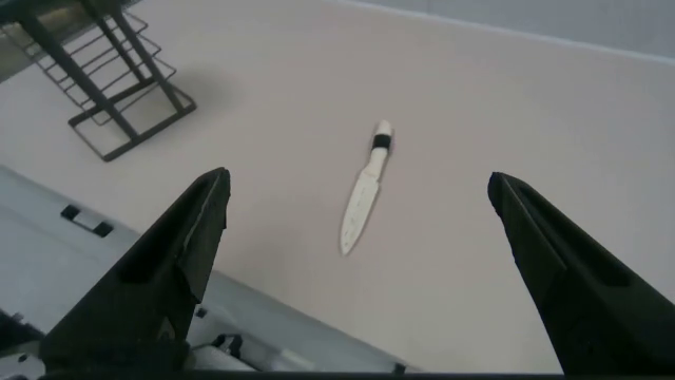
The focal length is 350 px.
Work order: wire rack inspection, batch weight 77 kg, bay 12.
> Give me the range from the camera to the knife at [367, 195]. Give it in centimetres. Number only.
41.9
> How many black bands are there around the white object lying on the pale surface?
Just one.
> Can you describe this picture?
Two dark gripper fingers reach in over a pale, flat surface where a white knife-shaped object lies, with a black wire rack at the upper left and a grey metal bar along the lower left.
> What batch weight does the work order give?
77 kg
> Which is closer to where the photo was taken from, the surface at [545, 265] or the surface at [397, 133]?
surface at [545, 265]
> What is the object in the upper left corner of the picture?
It is a black rack made of metal bars and wire.
